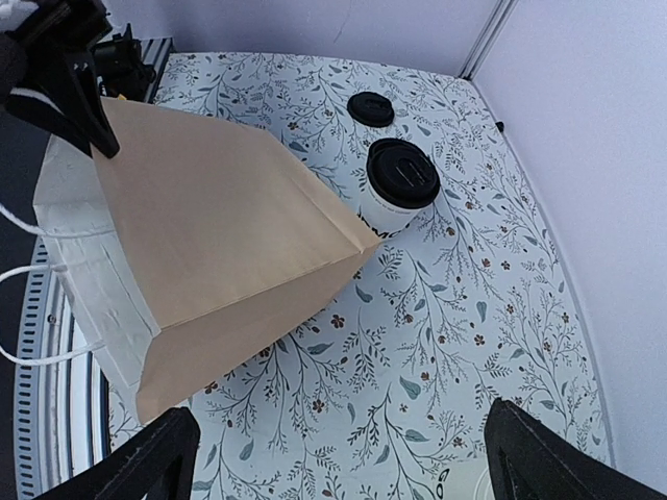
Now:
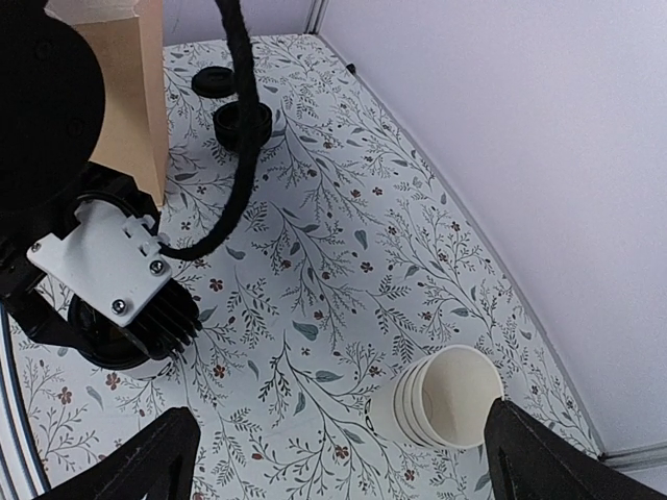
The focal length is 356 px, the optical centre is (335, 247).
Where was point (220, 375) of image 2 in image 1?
[318, 410]
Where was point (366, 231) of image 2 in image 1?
[487, 304]
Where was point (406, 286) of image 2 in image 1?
[509, 368]
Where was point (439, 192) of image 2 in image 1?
[559, 279]
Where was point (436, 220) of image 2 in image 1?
[550, 307]
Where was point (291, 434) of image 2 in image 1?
[365, 481]
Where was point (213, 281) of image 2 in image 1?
[335, 317]
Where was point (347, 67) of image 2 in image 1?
[497, 124]
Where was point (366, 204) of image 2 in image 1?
[493, 276]
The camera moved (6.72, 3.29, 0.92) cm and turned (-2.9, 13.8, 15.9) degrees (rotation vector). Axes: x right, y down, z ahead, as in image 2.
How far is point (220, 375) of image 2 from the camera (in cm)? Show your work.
Same point in image 1: (318, 410)
Lens distortion: too large to triangulate
Estimated depth ≈ 35.8 cm
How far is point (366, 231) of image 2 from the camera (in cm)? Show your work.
Same point in image 1: (487, 304)
Lens distortion: too large to triangulate
Estimated depth ≈ 51.3 cm
